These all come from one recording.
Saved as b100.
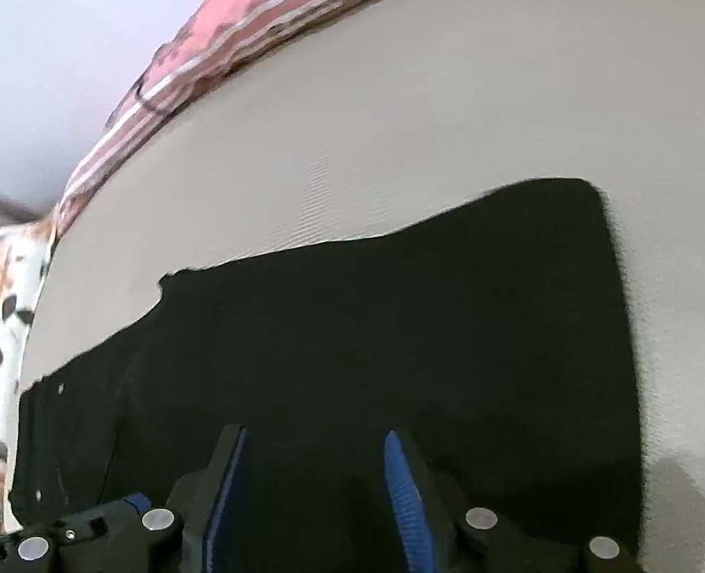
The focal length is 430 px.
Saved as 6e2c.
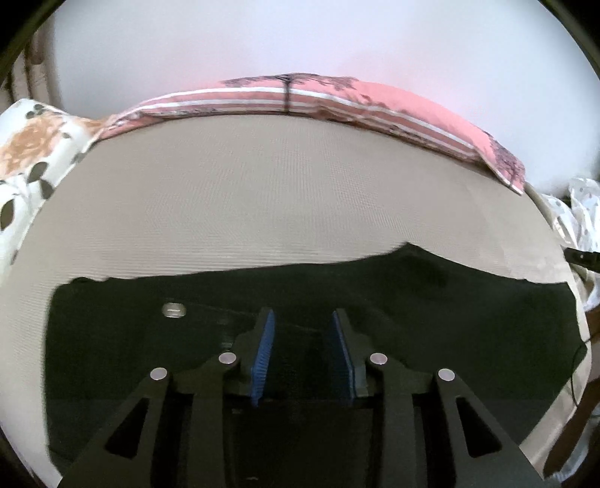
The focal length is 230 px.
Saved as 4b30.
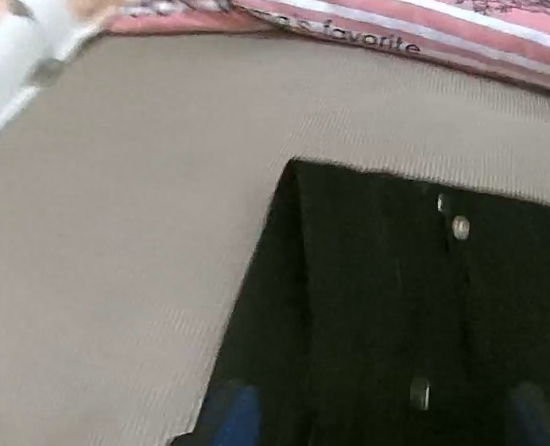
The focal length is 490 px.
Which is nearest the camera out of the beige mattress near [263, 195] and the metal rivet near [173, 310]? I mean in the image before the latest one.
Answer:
the metal rivet
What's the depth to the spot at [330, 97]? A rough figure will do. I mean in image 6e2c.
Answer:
31 centimetres
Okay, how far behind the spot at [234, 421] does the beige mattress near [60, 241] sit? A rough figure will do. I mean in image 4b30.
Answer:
15 centimetres
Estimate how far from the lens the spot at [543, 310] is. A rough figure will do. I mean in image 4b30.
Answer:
20 centimetres
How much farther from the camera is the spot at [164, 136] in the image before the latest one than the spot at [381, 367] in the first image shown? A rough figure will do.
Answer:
10 centimetres
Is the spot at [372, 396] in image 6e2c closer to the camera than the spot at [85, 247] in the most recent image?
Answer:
yep
